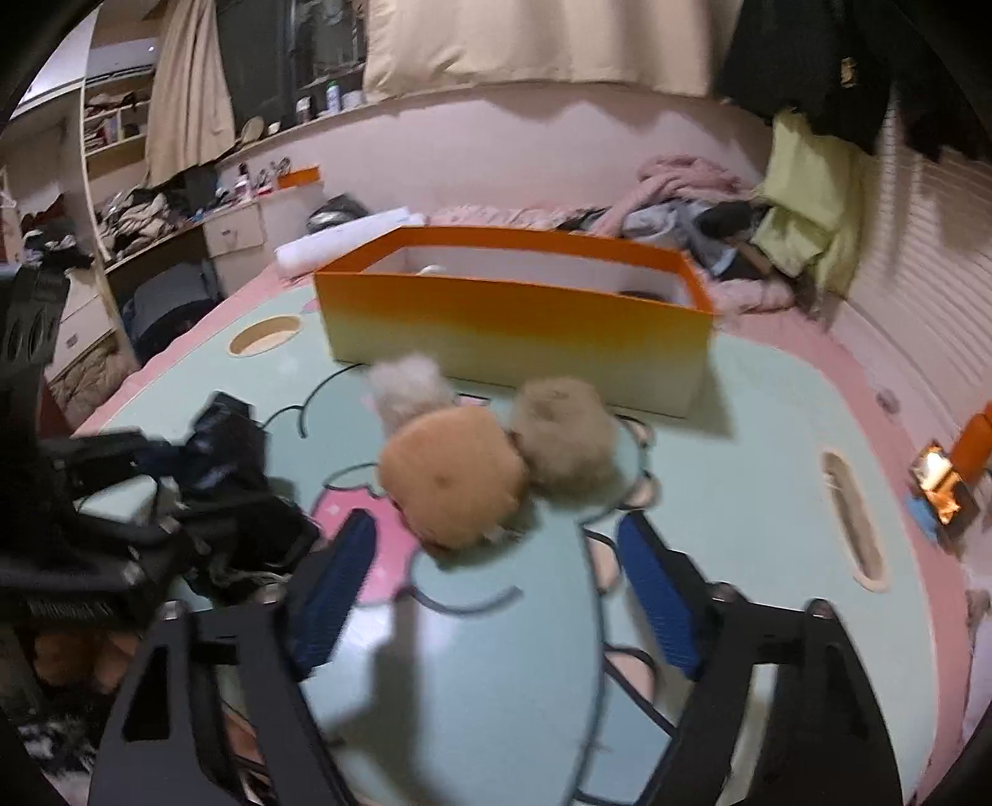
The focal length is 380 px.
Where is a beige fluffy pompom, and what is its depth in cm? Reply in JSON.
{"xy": [565, 440], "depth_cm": 15.7}
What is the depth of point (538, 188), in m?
1.231
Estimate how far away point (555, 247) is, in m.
0.285
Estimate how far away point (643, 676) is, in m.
0.101
